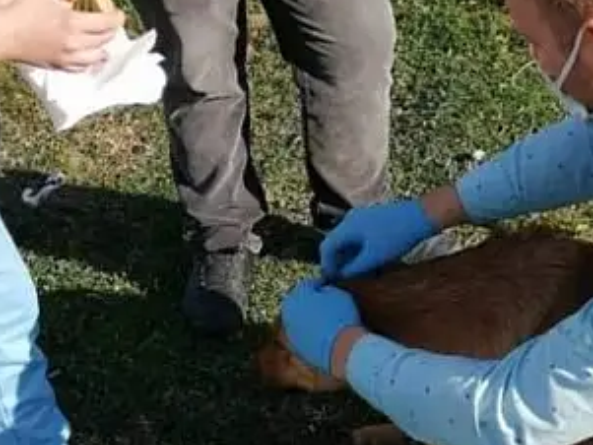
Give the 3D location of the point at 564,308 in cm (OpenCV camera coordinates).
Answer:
(49, 16, 288)

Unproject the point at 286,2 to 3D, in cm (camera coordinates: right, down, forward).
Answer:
(-2, -50, 363)

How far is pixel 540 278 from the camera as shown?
2.91 meters

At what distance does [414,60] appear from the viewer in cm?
481

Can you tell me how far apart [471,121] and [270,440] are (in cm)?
131

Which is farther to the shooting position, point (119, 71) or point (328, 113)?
point (328, 113)

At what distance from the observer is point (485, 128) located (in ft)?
14.6

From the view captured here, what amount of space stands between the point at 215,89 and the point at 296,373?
0.71m

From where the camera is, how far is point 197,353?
3.86 m

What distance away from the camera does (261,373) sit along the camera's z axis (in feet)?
11.7

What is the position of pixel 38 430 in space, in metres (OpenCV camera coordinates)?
(-0.50, 0.40, 3.13)

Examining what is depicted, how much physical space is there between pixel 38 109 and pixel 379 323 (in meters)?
2.19

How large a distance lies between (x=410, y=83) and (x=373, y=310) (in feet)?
6.09

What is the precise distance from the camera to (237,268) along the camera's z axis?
393 centimetres

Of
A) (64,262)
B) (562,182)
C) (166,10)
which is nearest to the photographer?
(562,182)

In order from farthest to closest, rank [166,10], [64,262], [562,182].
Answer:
[64,262], [166,10], [562,182]

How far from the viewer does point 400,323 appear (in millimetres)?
2932

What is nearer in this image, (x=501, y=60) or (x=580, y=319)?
(x=580, y=319)

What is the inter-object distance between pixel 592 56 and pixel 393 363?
0.62m

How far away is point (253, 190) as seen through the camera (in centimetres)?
408

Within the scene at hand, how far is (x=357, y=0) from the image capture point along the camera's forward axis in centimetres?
364

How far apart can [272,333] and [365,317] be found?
0.85 metres

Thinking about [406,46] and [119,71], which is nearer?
[119,71]
